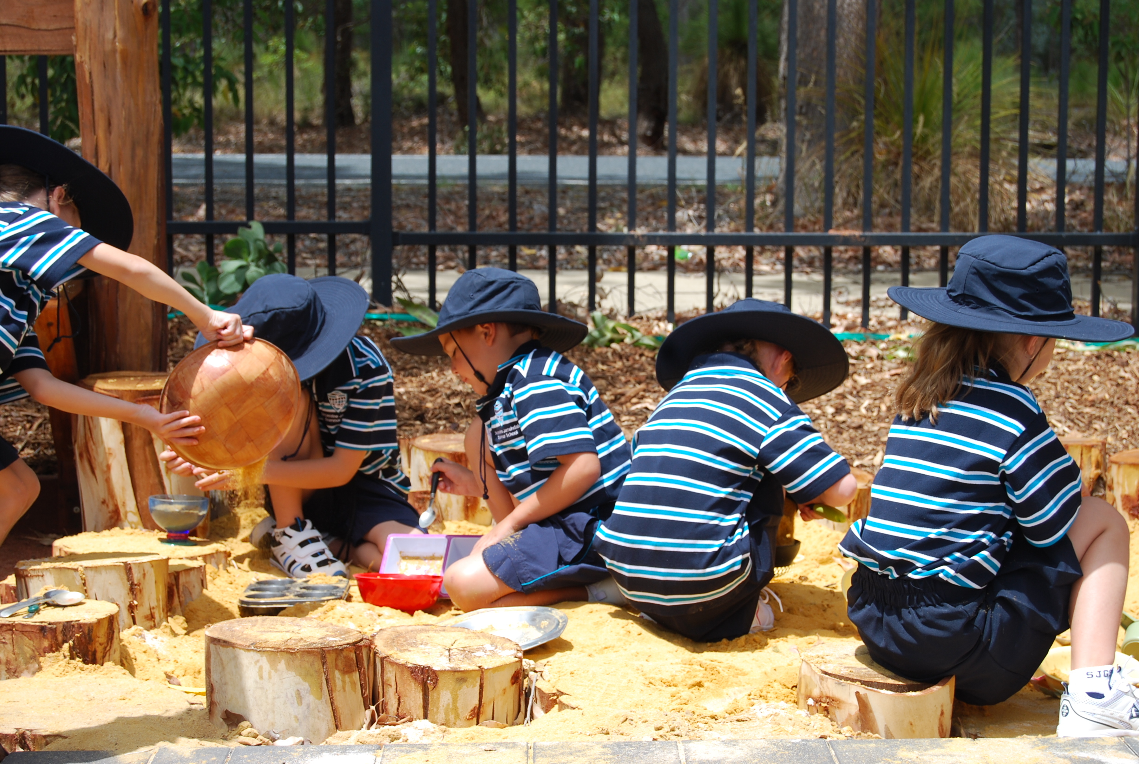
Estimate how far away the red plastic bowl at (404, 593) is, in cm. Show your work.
Edge pixels: (354, 577), (442, 582)
True span ~ 27.4 cm
Span in the image = sqrt((442 - 354)**2 + (582 - 577)**2) = 88 px
Focal length ~ 1040 px
Distance = focal length * true span / span in the image = 1040 * 27.4 / 88 = 323.8 cm
